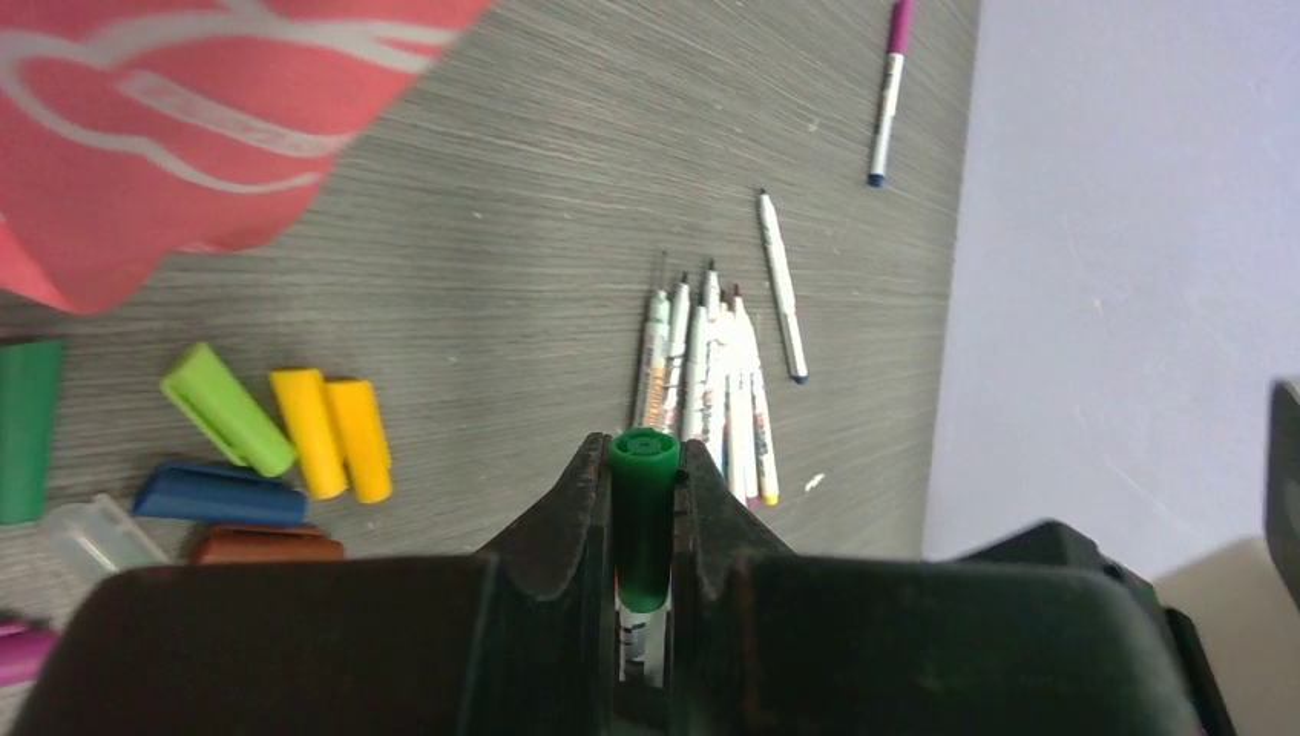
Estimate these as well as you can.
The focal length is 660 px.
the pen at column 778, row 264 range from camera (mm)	394
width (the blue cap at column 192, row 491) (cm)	1.5
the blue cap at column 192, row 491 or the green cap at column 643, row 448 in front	green cap
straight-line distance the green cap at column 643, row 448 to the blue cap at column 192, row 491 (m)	0.134
